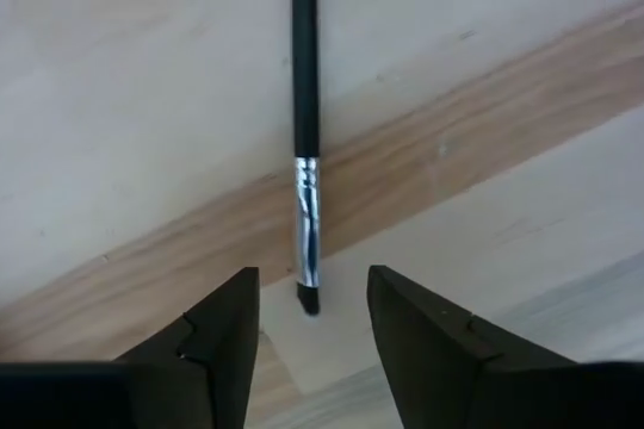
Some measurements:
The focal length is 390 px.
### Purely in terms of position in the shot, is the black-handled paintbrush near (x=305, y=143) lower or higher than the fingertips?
The black-handled paintbrush near (x=305, y=143) is higher in the shot.

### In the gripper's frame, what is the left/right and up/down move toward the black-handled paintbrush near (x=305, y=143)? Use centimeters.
You'd move 0.4 centimeters left and 3.7 centimeters up.

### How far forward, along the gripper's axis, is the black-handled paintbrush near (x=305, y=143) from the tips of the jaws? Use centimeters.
Estimated 1.8 centimeters.

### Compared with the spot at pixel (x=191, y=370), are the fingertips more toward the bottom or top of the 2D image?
The fingertips are closer to the top edge than the spot at pixel (x=191, y=370).

